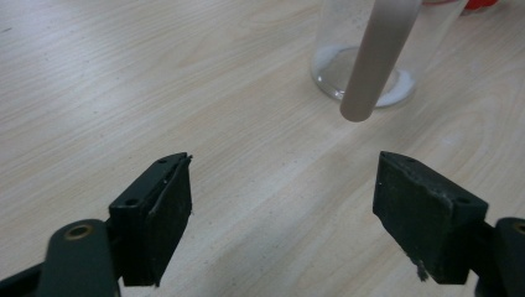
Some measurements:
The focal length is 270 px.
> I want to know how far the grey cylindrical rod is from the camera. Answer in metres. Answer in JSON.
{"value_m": 0.12}
